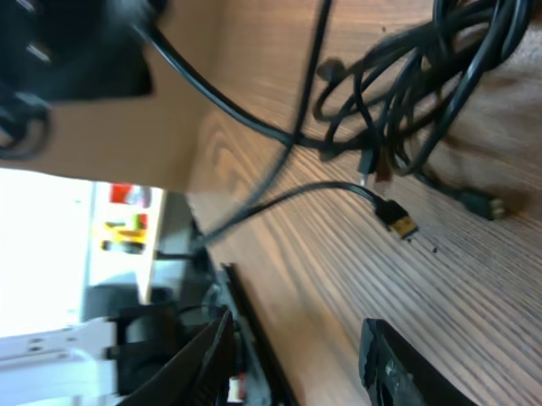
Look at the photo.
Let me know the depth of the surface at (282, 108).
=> 0.453 meters
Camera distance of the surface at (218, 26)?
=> 0.780 meters
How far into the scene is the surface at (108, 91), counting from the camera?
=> 0.197 meters
